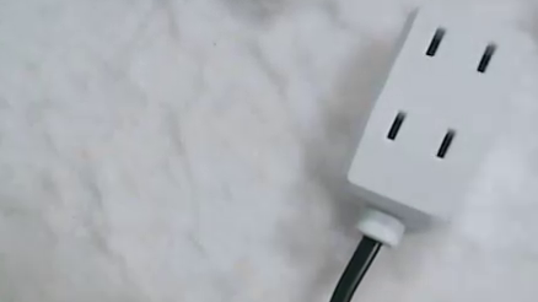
From the image, estimate how long the socket @ 431,109 really is.
Maybe 4.6 centimetres.
Estimate the socket @ 431,109's real width, not how big it looks in the image.
Maybe 2.5 centimetres.
